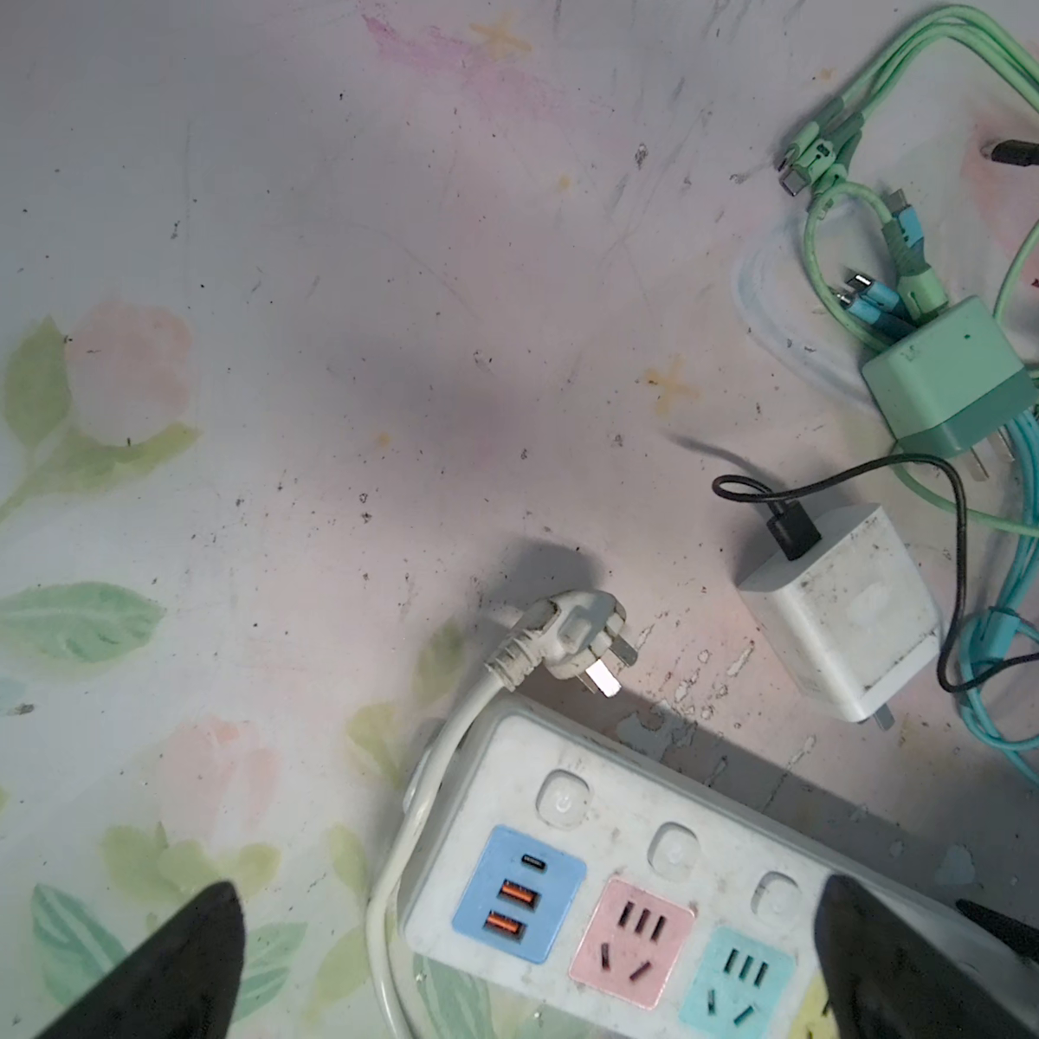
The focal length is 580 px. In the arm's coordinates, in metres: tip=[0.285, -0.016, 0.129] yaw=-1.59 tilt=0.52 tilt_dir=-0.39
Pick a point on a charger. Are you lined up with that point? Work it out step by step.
Charger: pixel (844, 611)
Spot straight below the gripper: (455, 737)
Error right in the picture ≈ 0.138 m
Error up in the picture ≈ 0.038 m
Picture right, in the arm's axes = (cos(yaw), sin(yaw)) = (cos(-1.59), sin(-1.59)) = (-0.019, -1.000)
Picture up, in the arm's axes = (-sin(yaw), cos(yaw)) = (1.000, -0.019)
Move = error right × picture right + error up × picture up = 0.138 × (-0.019, -1.000) + 0.038 × (1.000, -0.019) = (0.035, -0.139) m
Goal = tip + move = (0.285, -0.016) + (0.035, -0.139) = (0.320, -0.155) m
Length of the move = √(0.035² + (-0.139)²) = 0.143 m
Lined up (within 0.02 m)? 0.143 ≥ 0.02, so no
